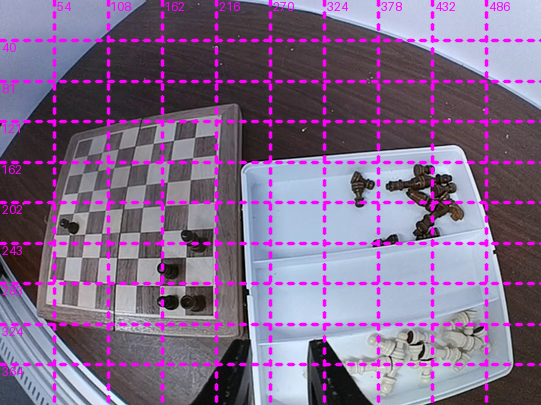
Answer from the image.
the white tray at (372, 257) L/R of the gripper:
right
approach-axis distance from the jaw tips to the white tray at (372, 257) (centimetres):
18.2
